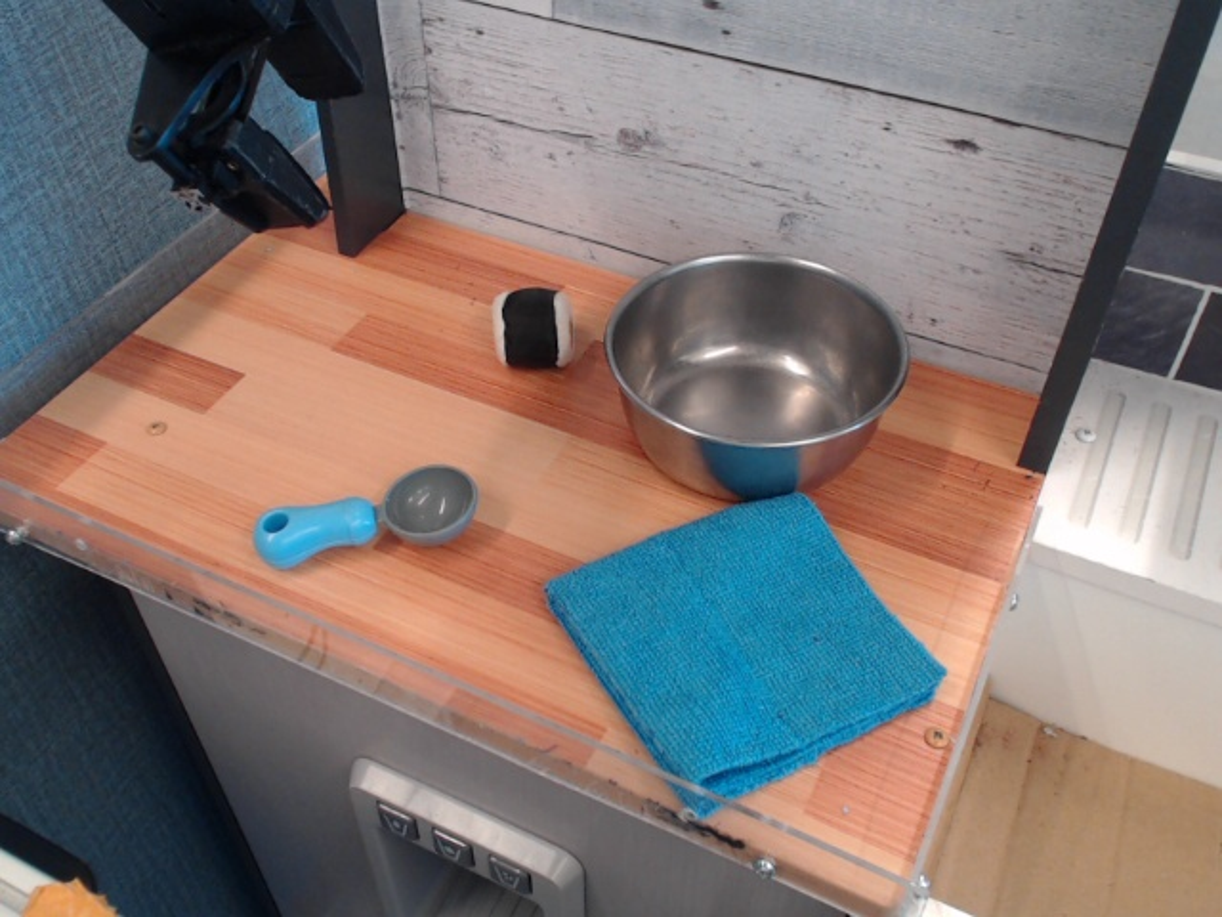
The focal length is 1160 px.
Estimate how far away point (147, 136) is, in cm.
31.7
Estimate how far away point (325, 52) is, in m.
0.381
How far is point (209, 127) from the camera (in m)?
0.332
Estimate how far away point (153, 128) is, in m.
0.317
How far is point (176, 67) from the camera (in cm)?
32.6
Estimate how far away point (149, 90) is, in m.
0.326
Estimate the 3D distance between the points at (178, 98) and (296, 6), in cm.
6.5
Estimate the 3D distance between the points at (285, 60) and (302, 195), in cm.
6.0
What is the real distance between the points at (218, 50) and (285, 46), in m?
0.063
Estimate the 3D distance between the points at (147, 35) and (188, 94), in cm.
2.5
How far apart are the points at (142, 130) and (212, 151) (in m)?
0.020
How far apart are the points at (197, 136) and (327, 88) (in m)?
0.080
